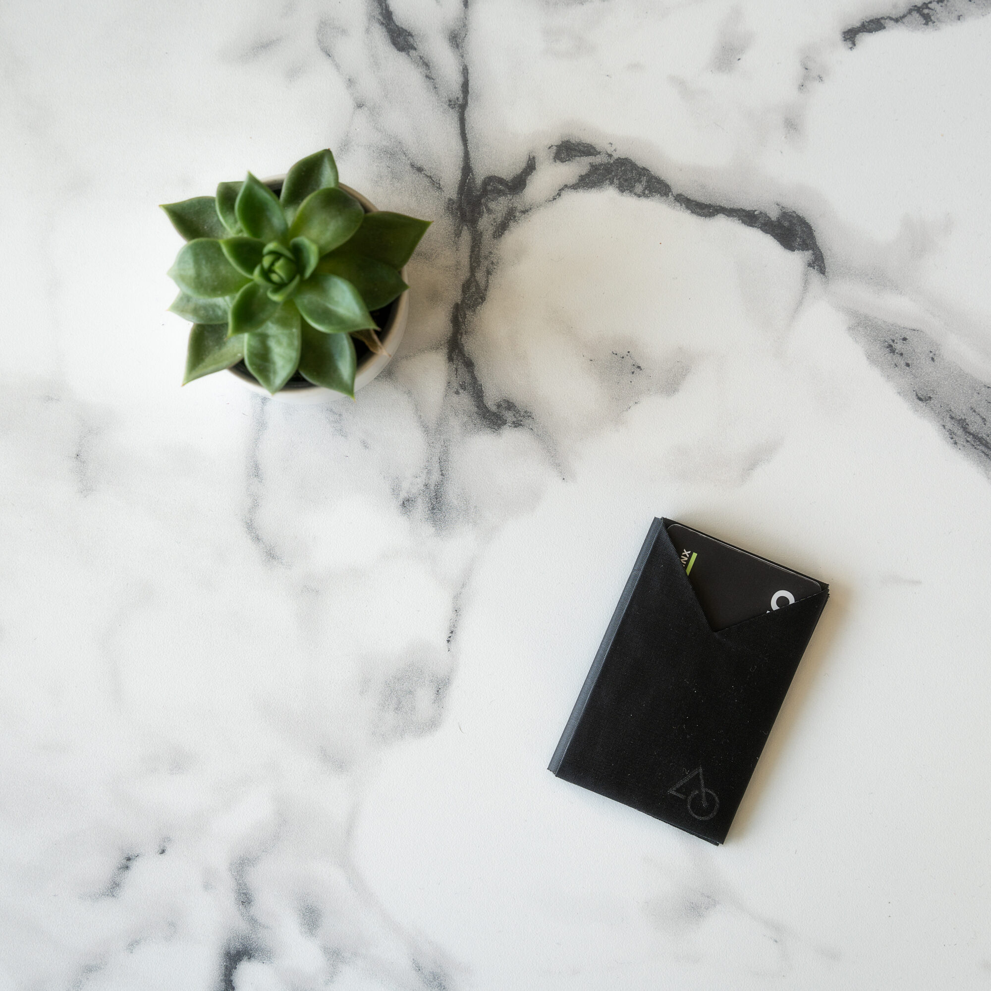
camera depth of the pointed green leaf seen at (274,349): 346 millimetres
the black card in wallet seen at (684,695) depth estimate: 413 millimetres
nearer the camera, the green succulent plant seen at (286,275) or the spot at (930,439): the green succulent plant seen at (286,275)
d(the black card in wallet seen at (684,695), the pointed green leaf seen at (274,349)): 190 millimetres
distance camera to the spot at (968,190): 418 millimetres
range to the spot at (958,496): 420 millimetres
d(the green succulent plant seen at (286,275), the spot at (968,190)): 252 millimetres
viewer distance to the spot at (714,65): 416 millimetres
